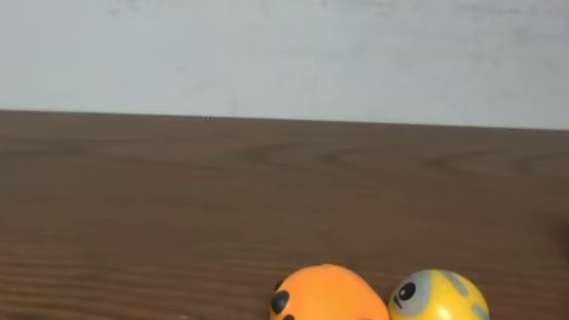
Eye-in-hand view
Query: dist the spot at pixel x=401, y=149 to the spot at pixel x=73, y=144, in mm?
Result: 361 mm.
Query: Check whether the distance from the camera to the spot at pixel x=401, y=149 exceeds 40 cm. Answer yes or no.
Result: Yes.
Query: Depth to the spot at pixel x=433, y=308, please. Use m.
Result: 0.278 m.
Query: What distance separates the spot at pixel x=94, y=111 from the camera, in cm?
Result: 61.2 cm.
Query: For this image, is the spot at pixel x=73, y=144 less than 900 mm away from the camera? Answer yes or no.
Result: Yes.
